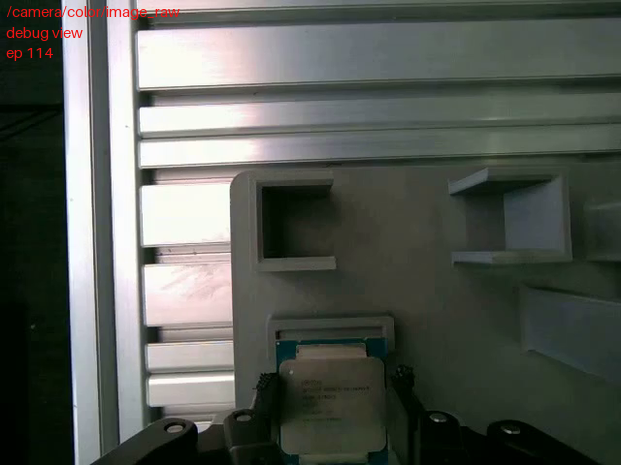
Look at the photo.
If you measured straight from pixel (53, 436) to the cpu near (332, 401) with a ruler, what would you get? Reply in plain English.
Approximately 47.0 inches.

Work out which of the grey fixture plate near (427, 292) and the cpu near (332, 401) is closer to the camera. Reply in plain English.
The cpu is in front.

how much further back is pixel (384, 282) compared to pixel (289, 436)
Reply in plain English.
About 1.4 inches further away.

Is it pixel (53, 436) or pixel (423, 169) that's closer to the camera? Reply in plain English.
I'd say pixel (423, 169).

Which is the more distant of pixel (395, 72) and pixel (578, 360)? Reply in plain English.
Pixel (395, 72) is farther.

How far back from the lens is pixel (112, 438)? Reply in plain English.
7.5 inches or so.

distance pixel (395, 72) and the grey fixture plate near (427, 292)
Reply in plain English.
The distance is about 4.4 inches.

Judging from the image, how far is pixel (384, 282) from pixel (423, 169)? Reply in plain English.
roughly 2.3 inches

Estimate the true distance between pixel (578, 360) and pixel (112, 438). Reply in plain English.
Straight line: 8.6 inches.

